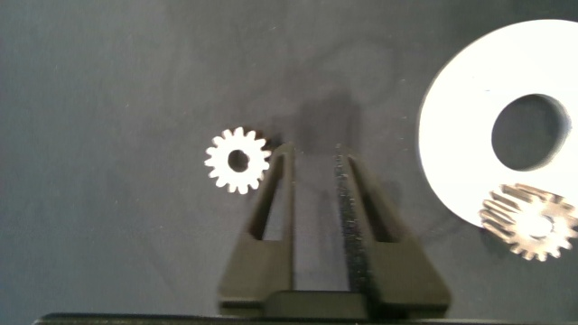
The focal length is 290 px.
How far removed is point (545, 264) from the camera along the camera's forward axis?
0.709 ft

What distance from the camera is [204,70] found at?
205 millimetres

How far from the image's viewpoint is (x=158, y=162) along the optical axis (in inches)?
8.62

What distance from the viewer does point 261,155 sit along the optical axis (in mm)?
196

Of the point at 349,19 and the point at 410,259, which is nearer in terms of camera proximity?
the point at 410,259

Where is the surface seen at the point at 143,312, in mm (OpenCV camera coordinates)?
(-121, 125, 241)

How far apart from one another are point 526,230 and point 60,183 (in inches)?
12.96

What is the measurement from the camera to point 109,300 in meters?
0.242

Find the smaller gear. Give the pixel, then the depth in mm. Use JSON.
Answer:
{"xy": [237, 160], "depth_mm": 206}

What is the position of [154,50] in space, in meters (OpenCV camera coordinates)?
(-0.095, -0.079, 0.206)

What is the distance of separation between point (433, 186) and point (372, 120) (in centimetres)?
6.4

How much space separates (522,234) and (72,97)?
12.63 inches

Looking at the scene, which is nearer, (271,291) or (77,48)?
(271,291)

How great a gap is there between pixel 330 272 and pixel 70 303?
219mm

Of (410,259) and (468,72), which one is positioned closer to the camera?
(410,259)

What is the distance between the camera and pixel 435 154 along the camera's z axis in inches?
7.94

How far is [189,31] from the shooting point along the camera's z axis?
0.202 meters

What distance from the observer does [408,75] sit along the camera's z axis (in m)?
0.198
